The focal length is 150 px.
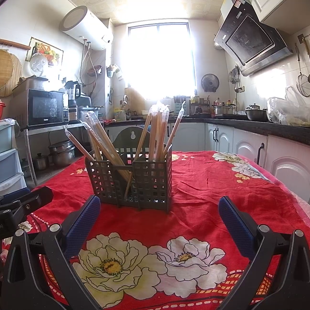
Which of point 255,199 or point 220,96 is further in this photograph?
point 220,96

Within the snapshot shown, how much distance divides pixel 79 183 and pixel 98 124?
0.252m

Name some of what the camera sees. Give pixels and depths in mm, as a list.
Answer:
- microwave (43, 107): 806 mm

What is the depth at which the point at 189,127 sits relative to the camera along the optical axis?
1.685 meters

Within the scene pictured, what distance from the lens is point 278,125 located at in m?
0.365

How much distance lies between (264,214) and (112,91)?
2.495 meters

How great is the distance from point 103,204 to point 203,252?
233 mm

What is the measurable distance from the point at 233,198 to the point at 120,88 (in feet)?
7.820

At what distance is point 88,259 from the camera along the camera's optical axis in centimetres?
15.4

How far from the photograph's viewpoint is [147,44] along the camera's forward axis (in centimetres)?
207.1

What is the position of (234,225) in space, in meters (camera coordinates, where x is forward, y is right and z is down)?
(0.076, 0.051, 0.045)

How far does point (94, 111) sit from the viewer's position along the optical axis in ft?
5.336

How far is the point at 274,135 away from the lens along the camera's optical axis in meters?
0.423

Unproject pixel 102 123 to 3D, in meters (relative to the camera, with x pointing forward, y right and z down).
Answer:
(1.746, -0.671, -0.400)

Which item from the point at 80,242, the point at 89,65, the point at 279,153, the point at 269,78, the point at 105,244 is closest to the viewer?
the point at 80,242

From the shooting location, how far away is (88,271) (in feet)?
0.435

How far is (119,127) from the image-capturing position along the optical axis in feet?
5.866

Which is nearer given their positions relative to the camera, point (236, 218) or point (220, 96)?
point (236, 218)
